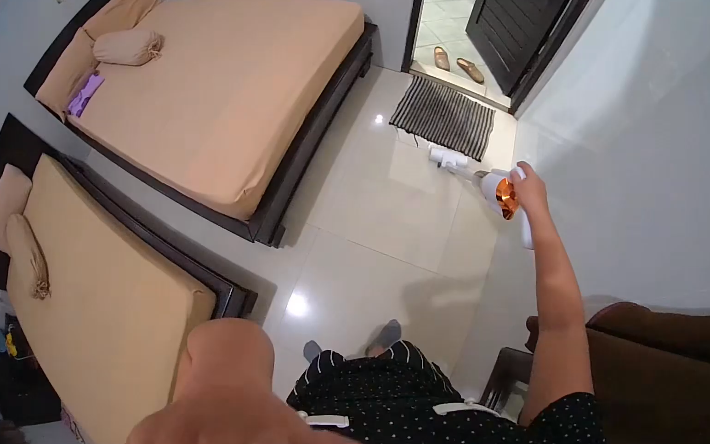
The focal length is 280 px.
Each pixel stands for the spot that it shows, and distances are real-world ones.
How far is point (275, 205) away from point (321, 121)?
439mm

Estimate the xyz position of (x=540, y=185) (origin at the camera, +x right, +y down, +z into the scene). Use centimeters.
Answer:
(33.8, -6.4, 43.3)

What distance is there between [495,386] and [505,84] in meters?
1.699

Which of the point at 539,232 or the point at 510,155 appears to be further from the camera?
the point at 510,155

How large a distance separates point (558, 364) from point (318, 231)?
1149 mm

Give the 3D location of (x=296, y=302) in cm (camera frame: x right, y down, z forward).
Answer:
(-26.8, 36.8, 124.3)

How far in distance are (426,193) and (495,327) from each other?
74.2 cm

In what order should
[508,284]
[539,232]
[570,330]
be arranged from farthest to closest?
[508,284] → [539,232] → [570,330]

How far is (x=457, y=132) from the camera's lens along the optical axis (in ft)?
4.687

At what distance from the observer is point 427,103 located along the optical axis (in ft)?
4.792

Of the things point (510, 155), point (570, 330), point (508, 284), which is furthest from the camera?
point (510, 155)

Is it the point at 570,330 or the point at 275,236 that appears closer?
the point at 570,330

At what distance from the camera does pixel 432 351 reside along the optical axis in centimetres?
117.5

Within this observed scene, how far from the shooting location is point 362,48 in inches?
49.47

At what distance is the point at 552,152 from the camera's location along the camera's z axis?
1.329 meters

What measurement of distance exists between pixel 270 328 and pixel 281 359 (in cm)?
15.6

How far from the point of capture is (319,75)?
103.2cm

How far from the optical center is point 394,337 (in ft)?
3.860

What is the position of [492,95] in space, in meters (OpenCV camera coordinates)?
(0.866, -0.797, 1.503)

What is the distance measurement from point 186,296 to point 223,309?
176 millimetres

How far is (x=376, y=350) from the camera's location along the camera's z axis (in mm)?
1147

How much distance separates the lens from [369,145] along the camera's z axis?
1401 millimetres

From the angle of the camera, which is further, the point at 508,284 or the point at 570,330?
the point at 508,284
